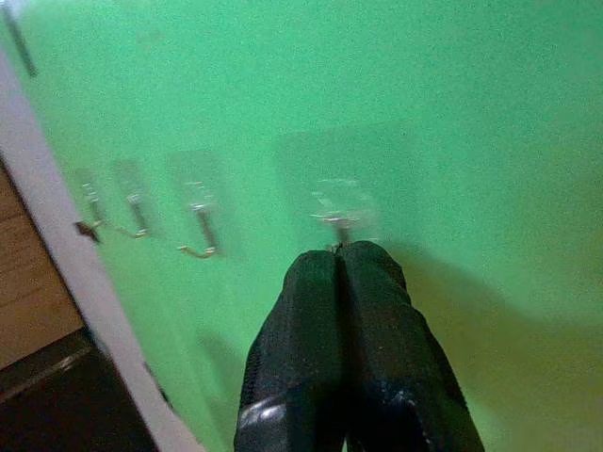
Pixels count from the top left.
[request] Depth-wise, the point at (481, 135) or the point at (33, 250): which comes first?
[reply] the point at (481, 135)
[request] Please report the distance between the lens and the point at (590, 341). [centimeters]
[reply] 7.6 centimetres
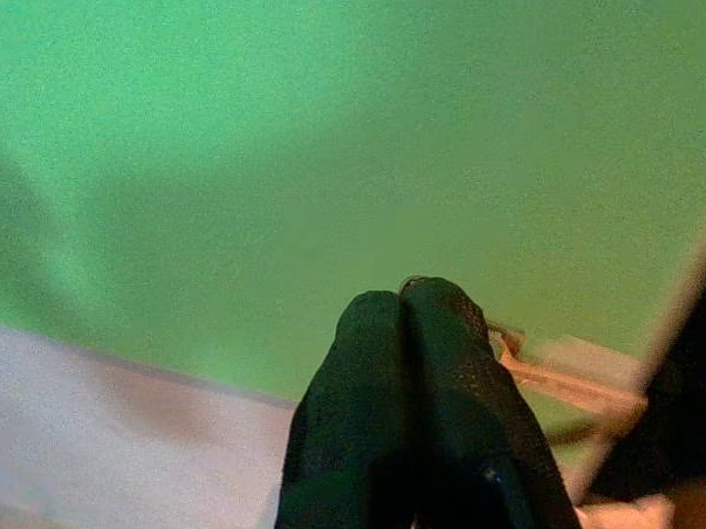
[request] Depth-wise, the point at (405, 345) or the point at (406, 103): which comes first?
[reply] the point at (405, 345)
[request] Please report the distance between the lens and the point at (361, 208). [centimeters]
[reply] 20.3 centimetres
